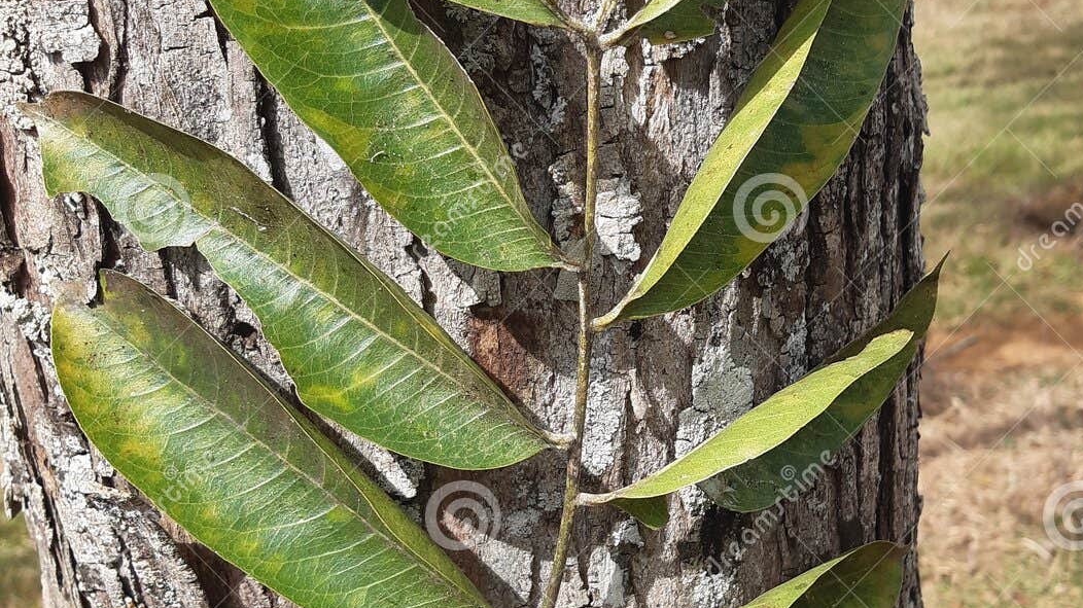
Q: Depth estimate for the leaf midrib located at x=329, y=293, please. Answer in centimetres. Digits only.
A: 37.1
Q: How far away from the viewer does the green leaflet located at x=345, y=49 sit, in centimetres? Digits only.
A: 36.3
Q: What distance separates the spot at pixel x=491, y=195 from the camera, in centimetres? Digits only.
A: 36.9
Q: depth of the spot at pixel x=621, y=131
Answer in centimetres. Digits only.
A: 38.2
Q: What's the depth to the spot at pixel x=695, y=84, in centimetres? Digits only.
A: 38.4
